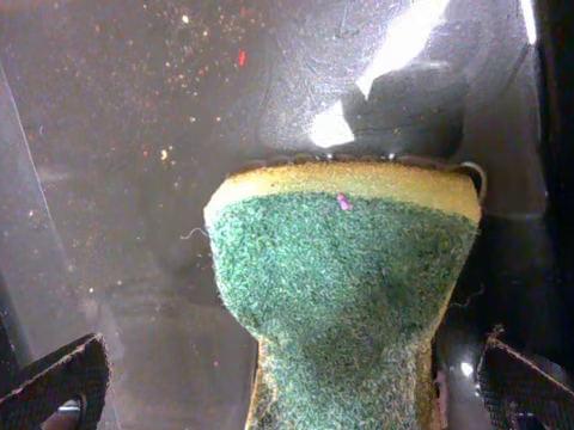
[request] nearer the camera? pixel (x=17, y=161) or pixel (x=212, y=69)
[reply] pixel (x=212, y=69)
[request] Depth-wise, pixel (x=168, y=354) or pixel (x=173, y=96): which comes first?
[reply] pixel (x=173, y=96)
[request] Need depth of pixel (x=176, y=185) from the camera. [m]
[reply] 0.110
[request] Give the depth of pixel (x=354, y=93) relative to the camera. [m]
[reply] 0.092
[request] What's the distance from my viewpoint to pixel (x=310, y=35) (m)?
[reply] 0.092
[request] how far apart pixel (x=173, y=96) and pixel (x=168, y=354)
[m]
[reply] 0.080
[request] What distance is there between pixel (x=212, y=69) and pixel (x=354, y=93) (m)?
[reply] 0.037
